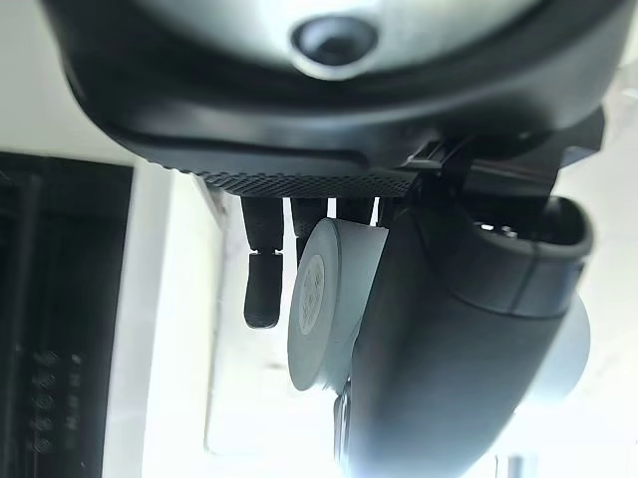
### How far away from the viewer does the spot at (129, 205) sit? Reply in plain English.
The camera is 14.8 in from the spot at (129, 205).

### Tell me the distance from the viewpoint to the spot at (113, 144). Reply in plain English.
14.9 in or so.

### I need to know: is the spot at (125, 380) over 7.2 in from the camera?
Yes.

